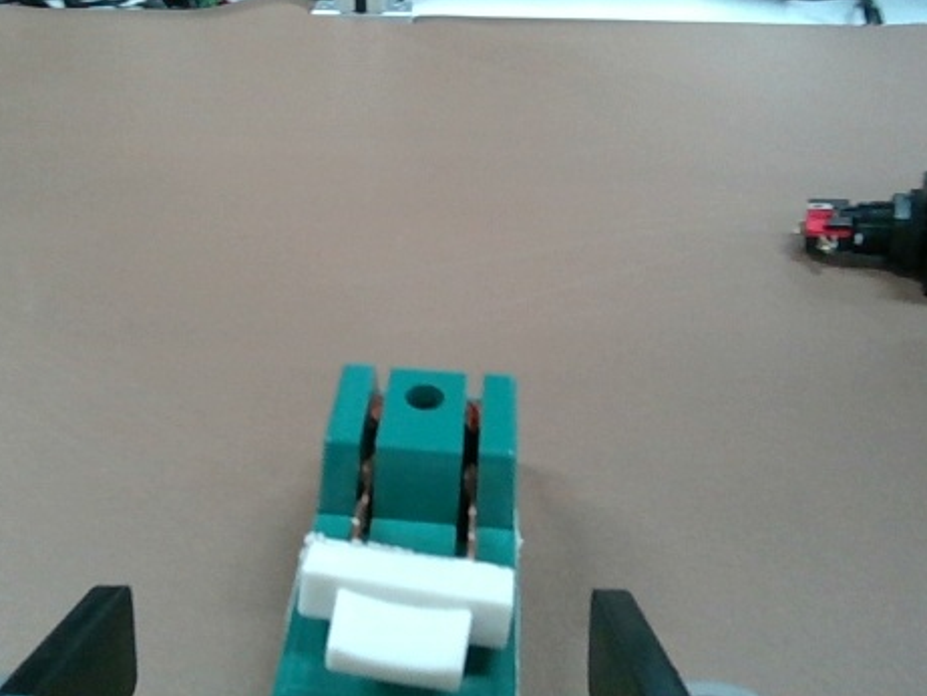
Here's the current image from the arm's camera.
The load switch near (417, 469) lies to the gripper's right.
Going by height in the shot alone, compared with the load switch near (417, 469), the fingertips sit lower.
